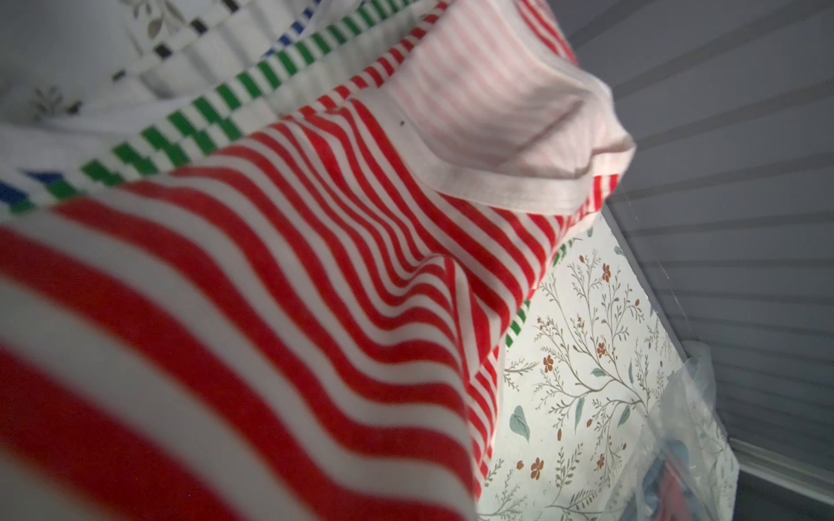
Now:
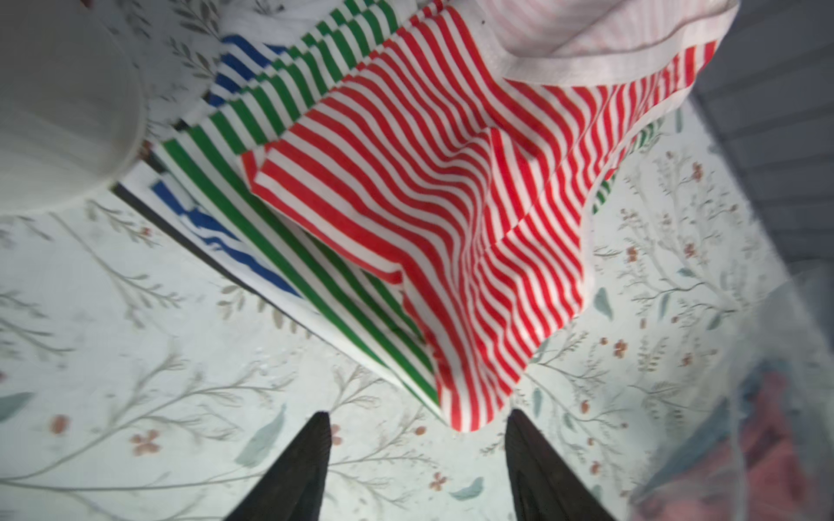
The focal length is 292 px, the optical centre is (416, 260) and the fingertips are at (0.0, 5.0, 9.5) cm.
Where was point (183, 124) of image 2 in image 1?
out of view
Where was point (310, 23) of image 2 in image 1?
[118, 136]
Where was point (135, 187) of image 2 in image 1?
out of view
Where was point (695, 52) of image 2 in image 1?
[602, 181]
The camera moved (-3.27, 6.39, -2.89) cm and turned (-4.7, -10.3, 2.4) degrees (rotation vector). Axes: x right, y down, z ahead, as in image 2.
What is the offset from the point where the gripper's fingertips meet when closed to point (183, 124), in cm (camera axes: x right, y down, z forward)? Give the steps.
Same point in image 1: out of view, so can't triangulate
Estimated depth ≈ 14.1 cm
Right of the camera ≈ -11.3 cm
Down from the camera ≈ -6.2 cm
Offset = (right, down, depth) - fingertips = (-11.3, -6.2, 14.1) - (0.0, 5.0, 9.5) = (-11.3, -11.2, 4.6) cm
Is that point where the fingertips would close? no
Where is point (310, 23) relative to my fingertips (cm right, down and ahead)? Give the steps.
Same point in image 1: (118, 136)
Lens distortion: small
Corrected for the turn = (118, 136) rotated by (4.7, 10.3, -2.4) degrees = (197, 138)
Shift in y = 138 - 23 = 115 px
Pixels from centre = 138 - 260 = -122 px
Depth = (focal length · move down - pixels from centre · move ahead) / shift = (292 · 6.39 - (-122) · (-2.89)) / 115 = (1865.88 - 352.58) / 115 = 1513.3 / 115 = 13.2 cm
Right of the camera ≈ -4.8 cm
Down from the camera ≈ -10.0 cm
Offset = (right, down, depth) - fingertips = (-4.8, -10.0, 13.2) - (0.0, 5.0, 9.5) = (-4.8, -15.0, 3.7) cm
Is that point where the fingertips would close? no
